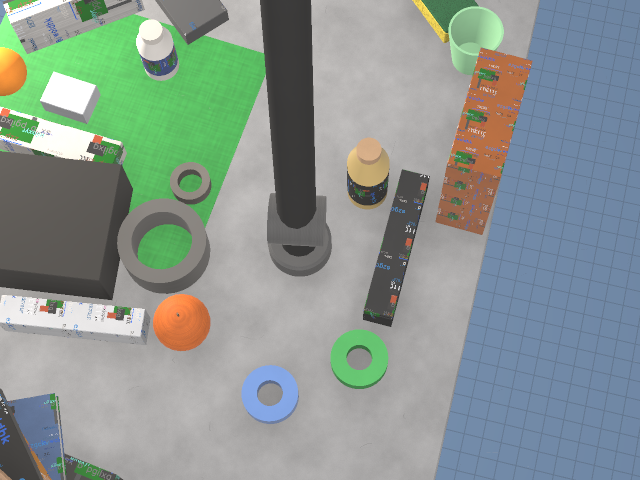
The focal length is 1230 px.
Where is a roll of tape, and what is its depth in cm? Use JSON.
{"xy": [366, 344], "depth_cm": 152.4}
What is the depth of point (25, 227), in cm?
150.9
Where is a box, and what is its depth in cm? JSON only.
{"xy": [74, 319], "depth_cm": 151.6}
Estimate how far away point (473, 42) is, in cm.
166.8
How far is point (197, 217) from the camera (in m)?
1.550
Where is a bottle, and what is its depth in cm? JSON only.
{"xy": [157, 50], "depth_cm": 159.3}
